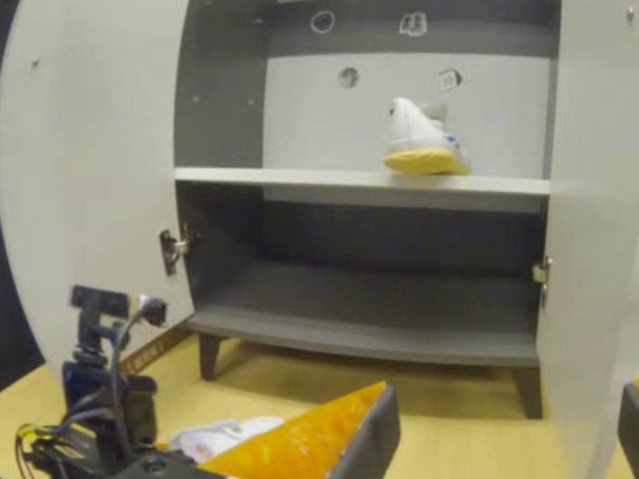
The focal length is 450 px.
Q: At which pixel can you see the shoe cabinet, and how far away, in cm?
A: x=394, y=127, 43 cm
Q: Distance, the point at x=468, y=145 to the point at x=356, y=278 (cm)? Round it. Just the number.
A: 30
